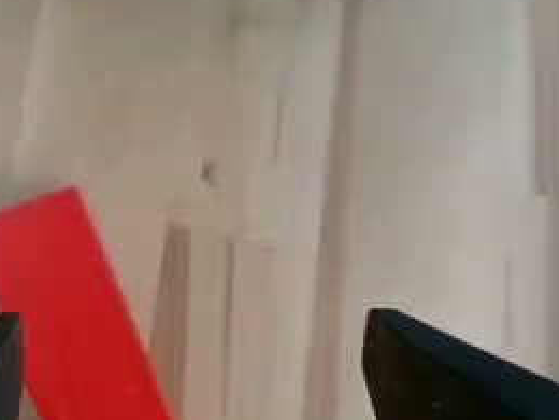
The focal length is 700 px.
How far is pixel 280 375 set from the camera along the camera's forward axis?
192 millimetres

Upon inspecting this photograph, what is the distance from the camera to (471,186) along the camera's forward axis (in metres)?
0.22

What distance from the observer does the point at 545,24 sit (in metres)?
0.25

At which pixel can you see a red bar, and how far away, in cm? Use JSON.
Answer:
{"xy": [91, 388], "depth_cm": 16.0}

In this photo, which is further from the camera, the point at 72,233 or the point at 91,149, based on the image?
the point at 91,149

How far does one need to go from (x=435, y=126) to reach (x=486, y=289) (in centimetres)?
5.1

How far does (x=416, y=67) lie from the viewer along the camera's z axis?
8.90 inches

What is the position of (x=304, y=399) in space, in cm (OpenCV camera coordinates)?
(0.6, 5.1, 19.3)

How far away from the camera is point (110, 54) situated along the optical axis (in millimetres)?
193

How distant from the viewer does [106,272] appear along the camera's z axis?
0.545ft

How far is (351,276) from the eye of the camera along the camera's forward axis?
8.06 inches

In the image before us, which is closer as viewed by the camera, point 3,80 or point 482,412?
point 482,412

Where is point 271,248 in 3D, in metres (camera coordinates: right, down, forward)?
(-0.003, 0.011, 0.198)

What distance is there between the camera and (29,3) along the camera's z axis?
18.7 cm

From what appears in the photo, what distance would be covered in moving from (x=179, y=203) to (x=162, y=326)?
3.4 centimetres

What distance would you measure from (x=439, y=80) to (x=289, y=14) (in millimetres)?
51

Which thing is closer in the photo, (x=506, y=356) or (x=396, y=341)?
(x=396, y=341)

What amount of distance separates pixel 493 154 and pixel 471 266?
36mm
